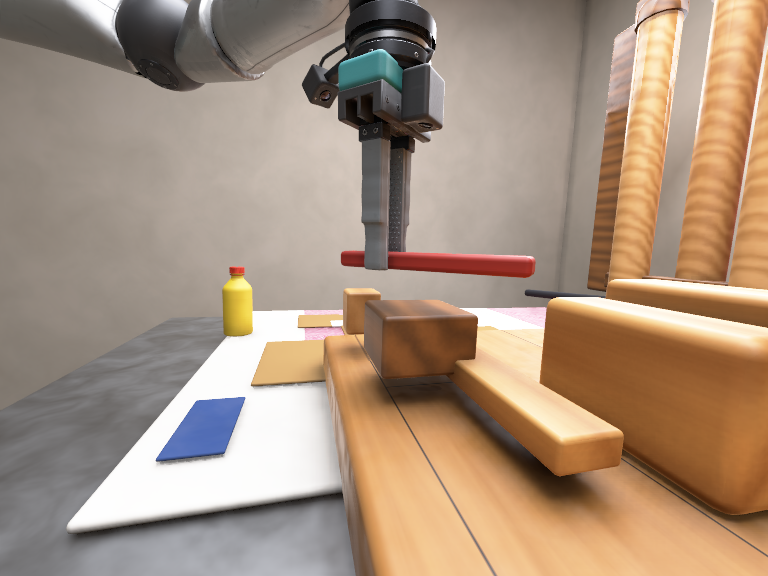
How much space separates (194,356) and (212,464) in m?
0.325

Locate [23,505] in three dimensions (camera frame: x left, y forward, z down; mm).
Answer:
(251, 223, 151)

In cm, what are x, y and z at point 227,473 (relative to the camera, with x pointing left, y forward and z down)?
(11.9, 24.3, 14.1)

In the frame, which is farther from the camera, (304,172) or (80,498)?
(304,172)

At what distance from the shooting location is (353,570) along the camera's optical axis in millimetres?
185

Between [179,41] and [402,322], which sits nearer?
[402,322]

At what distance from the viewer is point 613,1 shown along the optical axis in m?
1.917

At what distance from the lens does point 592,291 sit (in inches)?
80.81

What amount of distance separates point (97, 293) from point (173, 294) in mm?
345

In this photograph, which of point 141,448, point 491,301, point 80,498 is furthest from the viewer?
point 491,301

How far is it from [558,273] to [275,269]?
1946mm

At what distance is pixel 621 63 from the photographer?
1224mm

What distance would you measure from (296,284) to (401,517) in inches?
71.31

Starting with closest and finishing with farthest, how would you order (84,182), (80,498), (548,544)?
(548,544) < (80,498) < (84,182)

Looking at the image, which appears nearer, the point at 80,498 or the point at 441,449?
the point at 441,449

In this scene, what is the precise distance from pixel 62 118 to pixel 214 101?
0.683 meters

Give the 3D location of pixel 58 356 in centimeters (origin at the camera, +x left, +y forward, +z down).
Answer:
(166.7, 163.9, 35.1)

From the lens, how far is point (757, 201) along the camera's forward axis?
0.814m

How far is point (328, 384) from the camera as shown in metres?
0.365

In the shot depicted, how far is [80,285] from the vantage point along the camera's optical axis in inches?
63.91

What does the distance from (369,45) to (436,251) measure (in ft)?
6.163

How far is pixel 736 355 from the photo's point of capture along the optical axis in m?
0.149

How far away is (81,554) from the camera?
189 mm
